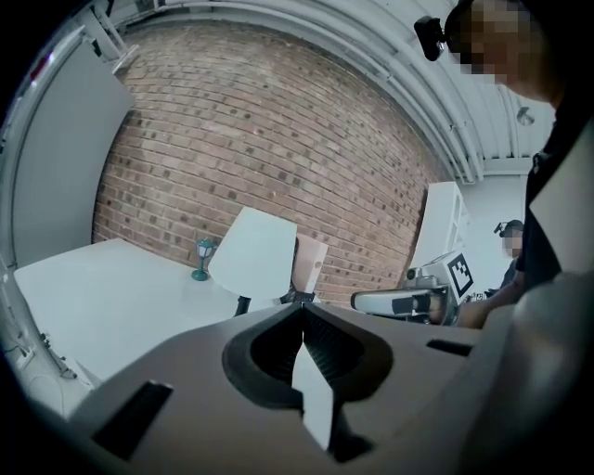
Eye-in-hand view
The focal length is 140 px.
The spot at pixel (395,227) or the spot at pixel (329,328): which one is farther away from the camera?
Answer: the spot at pixel (395,227)
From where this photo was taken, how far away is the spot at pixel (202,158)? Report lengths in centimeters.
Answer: about 54.0 centimeters
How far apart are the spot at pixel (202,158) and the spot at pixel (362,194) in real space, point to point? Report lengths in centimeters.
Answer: about 91.1 centimeters
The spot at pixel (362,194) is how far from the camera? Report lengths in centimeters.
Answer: about 82.8 centimeters
